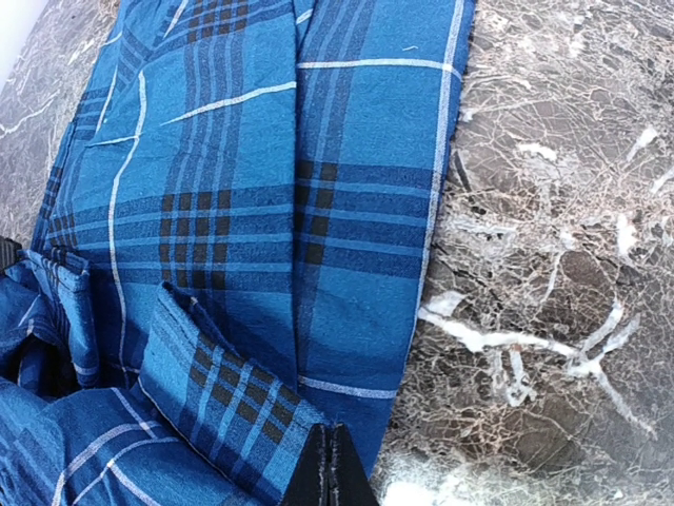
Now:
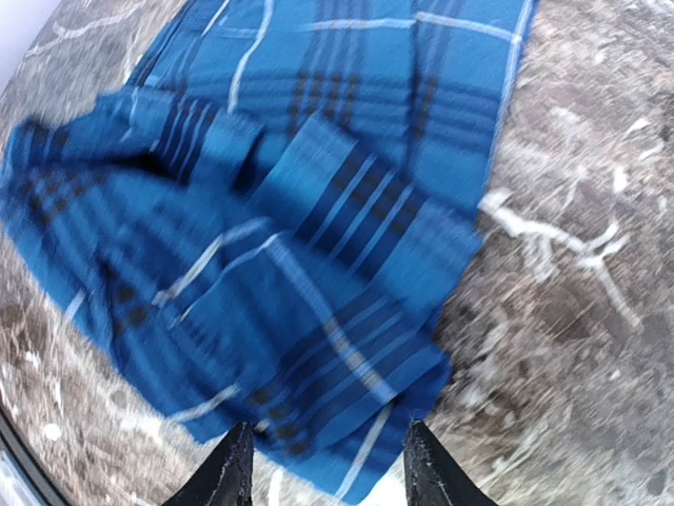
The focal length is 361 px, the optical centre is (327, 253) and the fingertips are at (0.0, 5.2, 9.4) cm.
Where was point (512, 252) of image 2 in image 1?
[468, 379]
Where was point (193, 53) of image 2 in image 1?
[75, 177]
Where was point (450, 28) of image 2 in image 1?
[348, 76]
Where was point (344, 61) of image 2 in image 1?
[213, 170]
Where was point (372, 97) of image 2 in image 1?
[246, 223]
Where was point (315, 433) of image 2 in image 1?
out of view
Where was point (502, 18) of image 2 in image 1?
[423, 42]
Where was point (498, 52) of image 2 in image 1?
[419, 97]
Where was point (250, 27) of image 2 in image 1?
[124, 133]
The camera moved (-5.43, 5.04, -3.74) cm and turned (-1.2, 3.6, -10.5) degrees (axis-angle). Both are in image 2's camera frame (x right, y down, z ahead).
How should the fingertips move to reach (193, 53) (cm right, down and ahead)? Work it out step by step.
Same point in image 1: (75, 177)
Lens distortion: too large to triangulate
Estimated depth ~ 19.4 cm
Right of the camera ~ -8.5 cm
Down from the camera ~ -12.7 cm
Offset = (right, down, depth) - fingertips = (-8.5, -12.7, 19.4) - (0.0, 5.2, 9.4) = (-8.5, -17.9, 10.0) cm
Would the fingertips close on that exact spot? no
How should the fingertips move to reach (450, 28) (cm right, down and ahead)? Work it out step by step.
Same point in image 1: (348, 76)
Lens distortion: too large to triangulate
Estimated depth ~ 16.9 cm
Right of the camera ~ 6.9 cm
Down from the camera ~ -12.7 cm
Offset = (right, down, depth) - fingertips = (6.9, -12.7, 16.9) - (0.0, 5.2, 9.4) = (6.9, -17.9, 7.5) cm
Would the fingertips close on that exact spot? no
